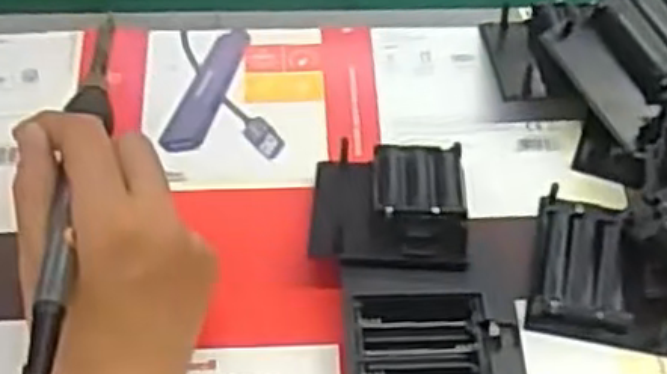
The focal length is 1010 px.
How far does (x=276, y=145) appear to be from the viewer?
0.547 m

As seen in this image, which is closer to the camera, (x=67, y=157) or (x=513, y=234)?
(x=67, y=157)

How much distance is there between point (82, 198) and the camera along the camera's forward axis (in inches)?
16.05

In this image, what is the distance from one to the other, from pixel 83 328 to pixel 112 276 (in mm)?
23

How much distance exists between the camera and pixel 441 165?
1.679 ft

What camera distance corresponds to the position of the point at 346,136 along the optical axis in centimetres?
54.4

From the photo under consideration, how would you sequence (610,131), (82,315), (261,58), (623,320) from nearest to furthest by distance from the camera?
(82,315), (623,320), (610,131), (261,58)

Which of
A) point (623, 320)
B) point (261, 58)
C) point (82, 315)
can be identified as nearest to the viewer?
point (82, 315)

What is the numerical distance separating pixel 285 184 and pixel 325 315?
0.269 ft

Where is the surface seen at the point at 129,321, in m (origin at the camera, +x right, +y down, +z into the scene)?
(-0.081, 0.054, 0.404)

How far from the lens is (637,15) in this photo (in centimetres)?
52.9

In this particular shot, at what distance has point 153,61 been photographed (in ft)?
1.923

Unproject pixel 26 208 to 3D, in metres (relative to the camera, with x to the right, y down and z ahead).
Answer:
(-0.121, 0.009, 0.405)

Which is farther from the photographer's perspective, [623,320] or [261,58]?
[261,58]

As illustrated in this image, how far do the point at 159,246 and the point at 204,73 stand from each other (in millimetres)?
185

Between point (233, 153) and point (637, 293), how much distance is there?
0.729 ft

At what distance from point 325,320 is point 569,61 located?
0.645 ft

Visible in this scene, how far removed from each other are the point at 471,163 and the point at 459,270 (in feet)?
0.291

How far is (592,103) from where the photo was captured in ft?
1.733

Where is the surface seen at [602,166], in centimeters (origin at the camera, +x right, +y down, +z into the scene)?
(14.3, -1.1, 52.8)

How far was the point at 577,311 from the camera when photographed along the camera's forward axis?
47.3cm

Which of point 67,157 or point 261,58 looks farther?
point 261,58

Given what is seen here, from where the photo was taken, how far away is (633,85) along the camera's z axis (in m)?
0.529
